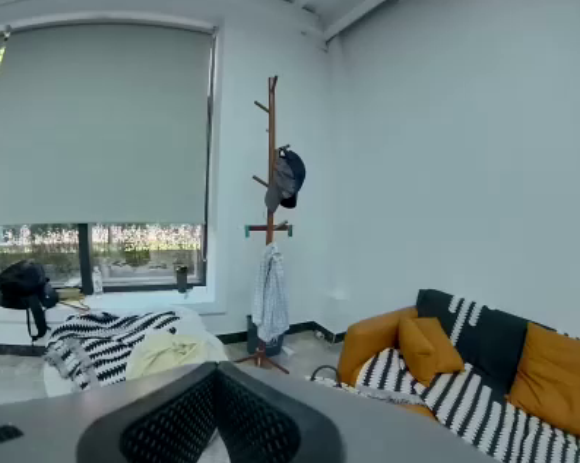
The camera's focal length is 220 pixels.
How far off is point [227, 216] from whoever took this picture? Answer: 143.3 centimeters.
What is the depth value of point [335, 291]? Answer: 192.3 centimeters or so.
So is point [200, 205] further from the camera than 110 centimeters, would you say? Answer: yes
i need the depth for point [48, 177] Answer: Close to 87.0 centimeters.
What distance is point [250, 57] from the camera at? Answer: Its depth is about 147.1 centimeters.
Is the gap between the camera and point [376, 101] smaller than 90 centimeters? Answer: no
